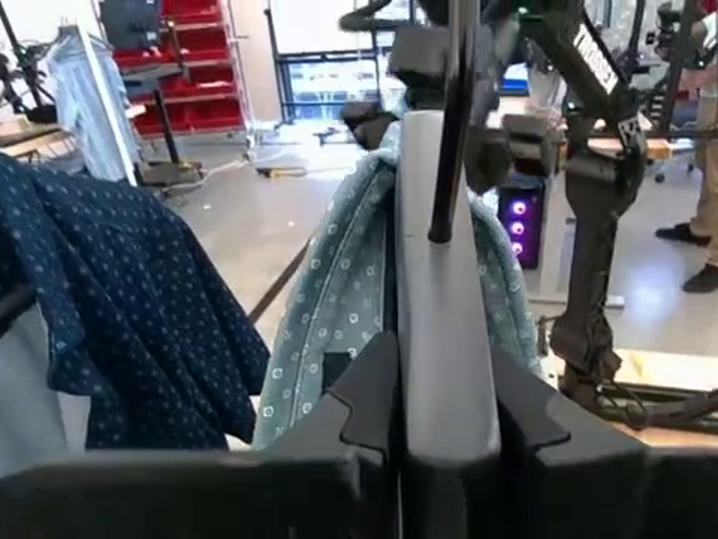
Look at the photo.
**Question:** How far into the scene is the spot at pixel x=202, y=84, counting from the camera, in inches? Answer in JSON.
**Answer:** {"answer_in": 184.2}

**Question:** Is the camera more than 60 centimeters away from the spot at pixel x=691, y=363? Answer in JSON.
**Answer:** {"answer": true}

